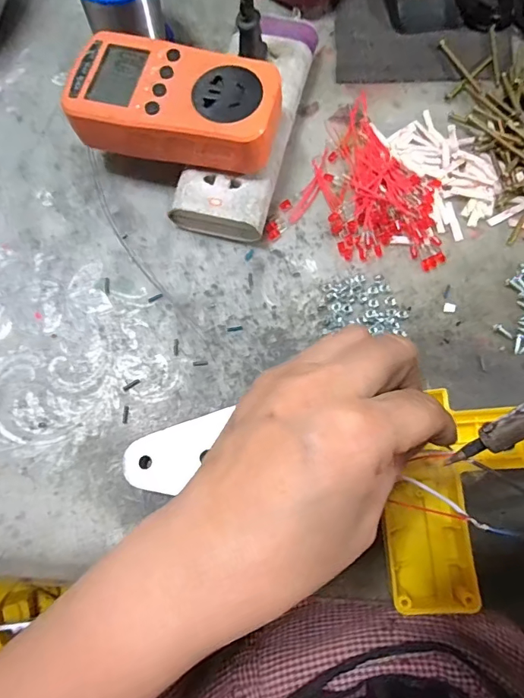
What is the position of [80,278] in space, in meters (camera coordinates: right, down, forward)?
(-0.123, -0.048, 0.300)

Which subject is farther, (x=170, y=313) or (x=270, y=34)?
(x=270, y=34)

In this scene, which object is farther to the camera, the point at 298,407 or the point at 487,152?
the point at 487,152

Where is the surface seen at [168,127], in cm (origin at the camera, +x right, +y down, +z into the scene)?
(-5.5, -13.0, 26.2)

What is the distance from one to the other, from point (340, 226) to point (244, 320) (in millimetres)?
95

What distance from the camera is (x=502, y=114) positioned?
1.078 ft

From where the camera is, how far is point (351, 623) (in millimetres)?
342

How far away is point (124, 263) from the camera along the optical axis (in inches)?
11.96

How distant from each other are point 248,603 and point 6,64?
0.410 meters

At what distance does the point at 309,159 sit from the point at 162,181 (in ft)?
0.357

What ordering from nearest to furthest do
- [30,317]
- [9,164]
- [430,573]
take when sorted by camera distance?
[430,573] < [30,317] < [9,164]

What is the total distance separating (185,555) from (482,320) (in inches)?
9.79

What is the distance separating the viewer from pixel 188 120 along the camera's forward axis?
0.856 feet

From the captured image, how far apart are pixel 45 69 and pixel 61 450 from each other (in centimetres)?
29.0

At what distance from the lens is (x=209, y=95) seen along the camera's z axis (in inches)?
10.43

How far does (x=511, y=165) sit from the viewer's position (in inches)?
12.59

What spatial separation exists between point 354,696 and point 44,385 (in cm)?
30.3

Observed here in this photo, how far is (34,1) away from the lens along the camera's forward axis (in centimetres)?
36.0

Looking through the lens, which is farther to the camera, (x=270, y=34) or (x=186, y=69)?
(x=270, y=34)

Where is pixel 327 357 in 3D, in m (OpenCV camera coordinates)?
(0.025, 0.003, 0.171)

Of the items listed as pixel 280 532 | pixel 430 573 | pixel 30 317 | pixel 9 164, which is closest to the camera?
pixel 280 532

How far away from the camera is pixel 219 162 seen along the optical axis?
10.92 inches

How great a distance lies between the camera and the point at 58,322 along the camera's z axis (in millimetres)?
291
